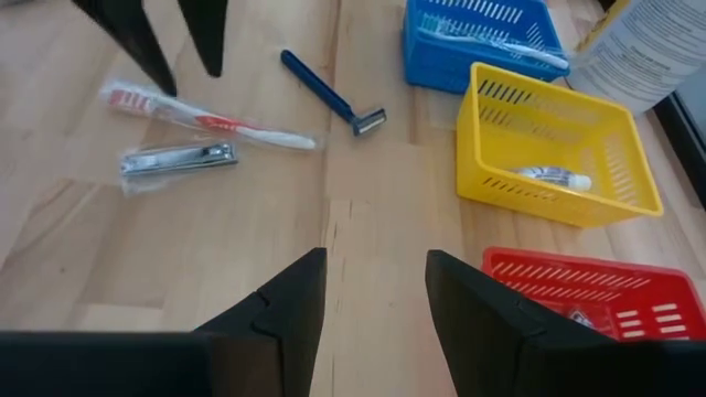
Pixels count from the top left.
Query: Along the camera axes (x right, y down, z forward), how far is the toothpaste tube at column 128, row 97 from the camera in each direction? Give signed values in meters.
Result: (-0.168, -0.079, 0.270)
